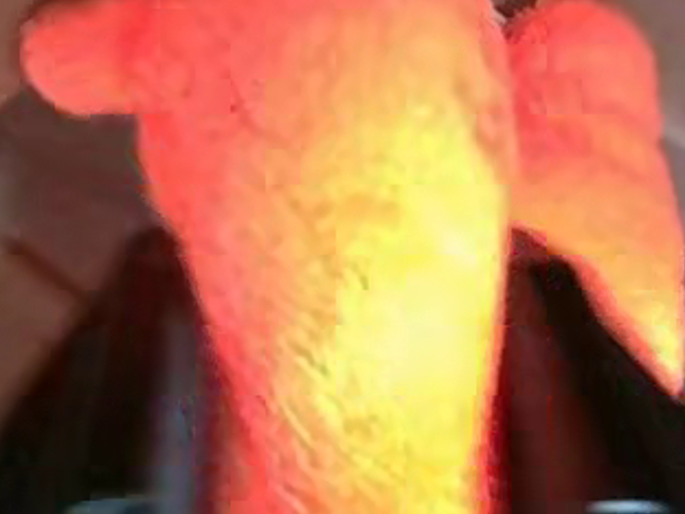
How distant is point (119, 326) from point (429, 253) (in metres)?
0.027

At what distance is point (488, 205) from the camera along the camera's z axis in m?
0.077

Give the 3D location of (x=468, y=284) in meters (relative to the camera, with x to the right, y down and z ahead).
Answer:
(0.010, 0.002, 0.074)

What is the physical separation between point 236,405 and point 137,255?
0.019 meters

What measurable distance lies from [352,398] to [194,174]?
0.025m

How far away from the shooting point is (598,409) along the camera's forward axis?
7.2cm

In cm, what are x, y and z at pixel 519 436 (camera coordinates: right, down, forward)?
(1.4, 1.5, 7.4)

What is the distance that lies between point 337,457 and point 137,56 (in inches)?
1.88

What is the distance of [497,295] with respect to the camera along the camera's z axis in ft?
0.256

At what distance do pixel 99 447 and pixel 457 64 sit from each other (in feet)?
0.153

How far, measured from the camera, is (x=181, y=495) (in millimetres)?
65

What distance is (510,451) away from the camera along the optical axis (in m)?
0.075

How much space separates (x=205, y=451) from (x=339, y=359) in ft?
0.047

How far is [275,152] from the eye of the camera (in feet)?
0.248

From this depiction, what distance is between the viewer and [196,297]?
7.6cm

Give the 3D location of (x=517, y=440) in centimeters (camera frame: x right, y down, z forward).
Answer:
(1.4, 1.5, 7.4)

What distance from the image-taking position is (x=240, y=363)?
0.074m

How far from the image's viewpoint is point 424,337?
7.2cm
